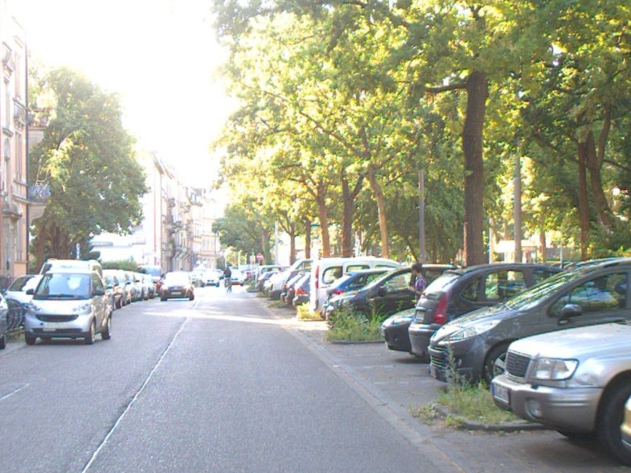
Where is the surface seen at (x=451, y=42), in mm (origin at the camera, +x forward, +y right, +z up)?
(23483, 2727, 3720)

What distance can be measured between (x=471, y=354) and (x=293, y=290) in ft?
91.1

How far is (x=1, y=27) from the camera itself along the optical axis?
50088mm

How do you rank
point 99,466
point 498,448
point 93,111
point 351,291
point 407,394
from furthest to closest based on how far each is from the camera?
point 93,111
point 351,291
point 407,394
point 498,448
point 99,466

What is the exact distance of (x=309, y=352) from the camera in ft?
70.3

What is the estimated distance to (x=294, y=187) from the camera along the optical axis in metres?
61.6

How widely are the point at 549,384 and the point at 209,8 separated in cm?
1608

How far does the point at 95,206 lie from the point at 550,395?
67370 mm

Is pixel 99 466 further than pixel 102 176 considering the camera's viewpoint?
No

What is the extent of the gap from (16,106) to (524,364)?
47628mm

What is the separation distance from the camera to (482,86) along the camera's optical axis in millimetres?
25036

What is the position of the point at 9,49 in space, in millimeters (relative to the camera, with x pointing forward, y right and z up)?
(52208, -13950, 8141)

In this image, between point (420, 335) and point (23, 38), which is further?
point (23, 38)

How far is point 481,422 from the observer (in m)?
11.0

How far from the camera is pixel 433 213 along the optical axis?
6204 cm

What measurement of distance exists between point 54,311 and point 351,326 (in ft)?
20.8

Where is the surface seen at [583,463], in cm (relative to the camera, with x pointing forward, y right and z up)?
(908, 209, -169)

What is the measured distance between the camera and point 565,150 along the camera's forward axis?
37656mm

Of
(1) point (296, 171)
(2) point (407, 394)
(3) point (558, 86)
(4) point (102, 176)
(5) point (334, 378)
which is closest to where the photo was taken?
(2) point (407, 394)

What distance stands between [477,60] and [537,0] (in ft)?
8.42

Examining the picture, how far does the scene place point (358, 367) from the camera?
18.0 m

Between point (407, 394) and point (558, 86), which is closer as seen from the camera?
point (407, 394)

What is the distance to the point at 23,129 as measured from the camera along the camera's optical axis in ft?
182
